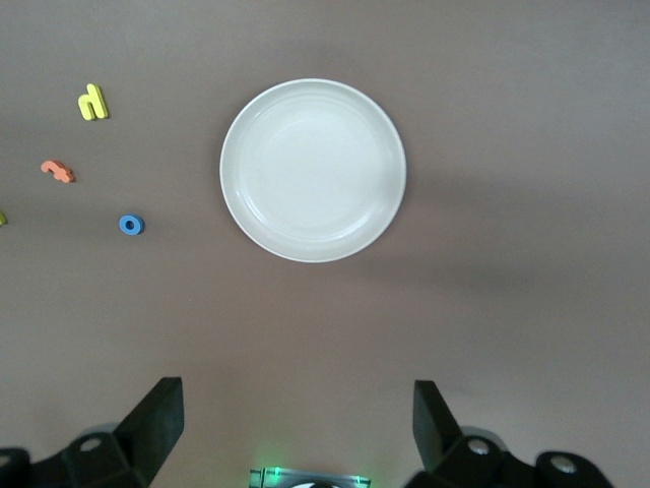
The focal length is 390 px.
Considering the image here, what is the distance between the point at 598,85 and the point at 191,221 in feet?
1.546

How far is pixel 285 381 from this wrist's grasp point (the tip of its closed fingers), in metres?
0.414

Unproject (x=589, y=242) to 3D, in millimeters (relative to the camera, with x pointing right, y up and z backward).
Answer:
(319, 4, -474)

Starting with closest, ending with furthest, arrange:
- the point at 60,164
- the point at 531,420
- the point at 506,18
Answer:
the point at 506,18 < the point at 60,164 < the point at 531,420

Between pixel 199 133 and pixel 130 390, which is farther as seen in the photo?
pixel 130 390

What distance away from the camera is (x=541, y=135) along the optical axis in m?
0.428

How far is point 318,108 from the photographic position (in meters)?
0.410

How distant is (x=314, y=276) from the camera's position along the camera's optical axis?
0.491 meters

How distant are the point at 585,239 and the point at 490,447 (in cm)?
46.1

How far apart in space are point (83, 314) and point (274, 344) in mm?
255

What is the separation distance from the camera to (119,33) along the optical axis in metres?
0.391

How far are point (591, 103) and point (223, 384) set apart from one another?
57.1cm

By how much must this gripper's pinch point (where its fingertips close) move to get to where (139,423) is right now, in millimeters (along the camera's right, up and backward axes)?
(-45, 7, 48)

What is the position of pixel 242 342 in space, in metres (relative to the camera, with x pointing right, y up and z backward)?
(-0.115, -0.130, -0.529)

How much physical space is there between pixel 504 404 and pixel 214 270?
450mm

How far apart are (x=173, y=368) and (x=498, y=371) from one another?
0.453m

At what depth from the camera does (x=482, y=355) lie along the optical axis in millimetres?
534

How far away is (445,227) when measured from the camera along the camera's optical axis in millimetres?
467

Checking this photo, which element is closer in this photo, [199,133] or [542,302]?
[199,133]

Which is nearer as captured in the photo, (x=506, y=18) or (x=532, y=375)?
(x=506, y=18)

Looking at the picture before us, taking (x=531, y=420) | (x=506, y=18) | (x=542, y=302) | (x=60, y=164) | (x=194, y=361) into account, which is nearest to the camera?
(x=506, y=18)

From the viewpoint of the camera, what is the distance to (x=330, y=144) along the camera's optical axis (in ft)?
1.400

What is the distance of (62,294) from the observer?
1.653 ft

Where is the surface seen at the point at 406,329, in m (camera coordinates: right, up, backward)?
(0.105, -0.111, -0.519)

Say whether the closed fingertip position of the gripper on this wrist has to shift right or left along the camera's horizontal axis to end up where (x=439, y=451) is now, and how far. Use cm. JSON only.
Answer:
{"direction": "right", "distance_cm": 4.4}

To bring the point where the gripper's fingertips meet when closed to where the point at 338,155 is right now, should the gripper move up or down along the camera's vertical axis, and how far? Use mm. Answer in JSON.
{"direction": "up", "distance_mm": 159}

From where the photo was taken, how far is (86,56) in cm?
39.9
